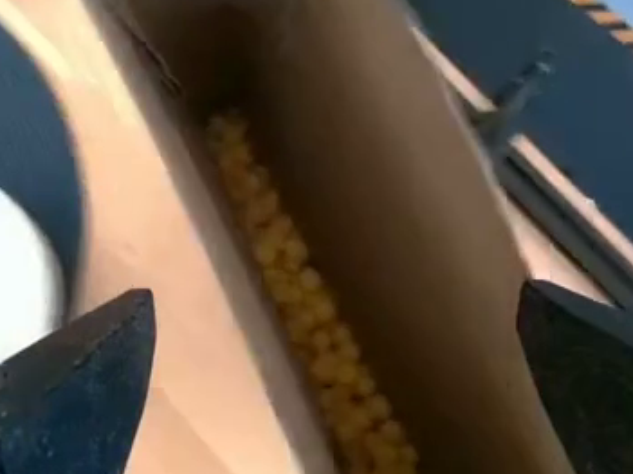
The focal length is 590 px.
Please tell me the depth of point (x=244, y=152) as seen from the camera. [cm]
Close to 35.1 centimeters.
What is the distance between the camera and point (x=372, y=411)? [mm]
Maybe 343 millimeters.
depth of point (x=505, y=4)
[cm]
Its depth is about 125.7 centimeters.
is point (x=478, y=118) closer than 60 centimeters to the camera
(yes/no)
Yes.
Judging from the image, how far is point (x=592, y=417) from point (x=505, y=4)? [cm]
It comes to 132.8 centimeters.
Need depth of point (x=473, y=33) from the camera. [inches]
49.1 inches from the camera.
